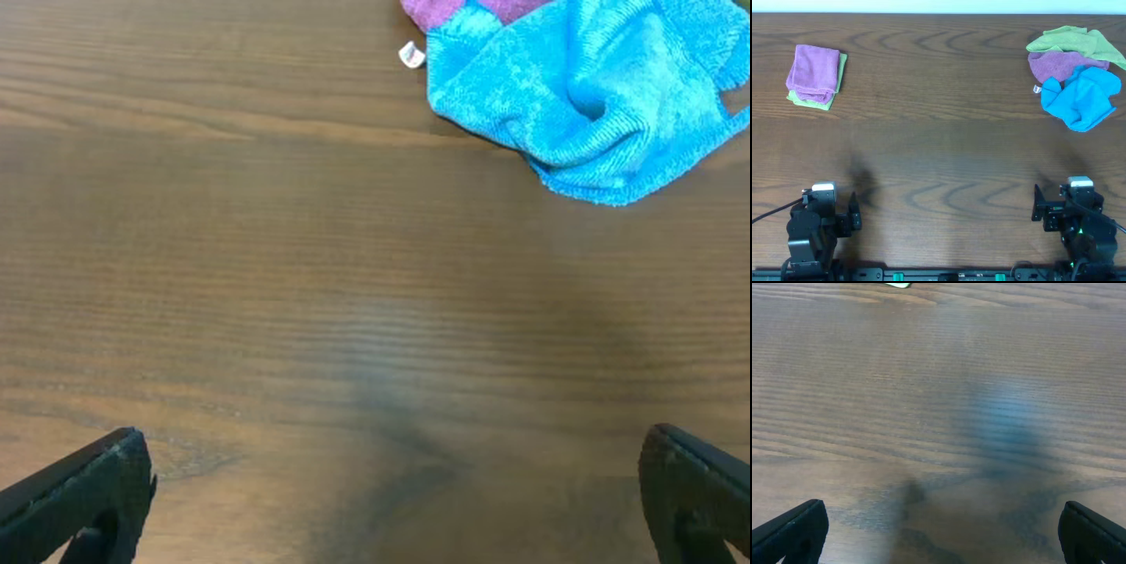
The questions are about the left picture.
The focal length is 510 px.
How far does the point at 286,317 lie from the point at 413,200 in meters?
0.095

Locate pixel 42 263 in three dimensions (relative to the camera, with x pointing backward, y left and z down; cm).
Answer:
(-24.1, 15.7, -0.8)

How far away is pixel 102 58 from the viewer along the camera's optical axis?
336mm

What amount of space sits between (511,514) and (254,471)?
0.097 m

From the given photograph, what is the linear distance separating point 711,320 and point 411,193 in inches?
6.25

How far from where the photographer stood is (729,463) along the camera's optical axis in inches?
3.07

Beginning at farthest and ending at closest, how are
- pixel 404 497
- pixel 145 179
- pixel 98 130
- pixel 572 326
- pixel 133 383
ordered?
pixel 98 130, pixel 145 179, pixel 572 326, pixel 133 383, pixel 404 497

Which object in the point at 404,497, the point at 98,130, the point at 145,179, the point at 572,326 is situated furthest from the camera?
the point at 98,130

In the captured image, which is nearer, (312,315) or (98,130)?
(312,315)

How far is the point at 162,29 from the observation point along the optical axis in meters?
0.358

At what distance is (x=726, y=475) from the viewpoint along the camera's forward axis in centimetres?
7.3

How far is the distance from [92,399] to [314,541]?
4.14 inches

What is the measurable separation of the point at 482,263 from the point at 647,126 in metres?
0.101

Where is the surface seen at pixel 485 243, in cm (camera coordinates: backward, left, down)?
(-25.5, -5.6, -1.9)

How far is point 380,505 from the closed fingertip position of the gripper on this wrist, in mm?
102

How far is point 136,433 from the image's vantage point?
3.60 inches

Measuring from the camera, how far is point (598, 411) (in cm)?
20.7

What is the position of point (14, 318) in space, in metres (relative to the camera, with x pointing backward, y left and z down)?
(-0.225, 0.158, 0.016)

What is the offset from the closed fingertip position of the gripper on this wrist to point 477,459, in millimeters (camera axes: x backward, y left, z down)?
(-100, -38, 34)

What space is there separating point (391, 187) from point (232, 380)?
13.1 cm

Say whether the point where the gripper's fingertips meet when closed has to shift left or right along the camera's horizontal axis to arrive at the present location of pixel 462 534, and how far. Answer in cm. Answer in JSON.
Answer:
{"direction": "right", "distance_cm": 2.9}

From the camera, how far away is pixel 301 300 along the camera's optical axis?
0.234m

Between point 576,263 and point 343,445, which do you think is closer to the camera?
point 343,445

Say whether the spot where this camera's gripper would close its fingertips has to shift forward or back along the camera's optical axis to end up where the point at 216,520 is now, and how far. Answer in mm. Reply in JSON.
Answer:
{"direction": "forward", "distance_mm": 86}

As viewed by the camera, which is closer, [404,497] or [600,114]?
[404,497]

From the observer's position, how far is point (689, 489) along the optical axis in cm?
7.8

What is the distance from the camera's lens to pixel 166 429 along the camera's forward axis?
0.199 metres
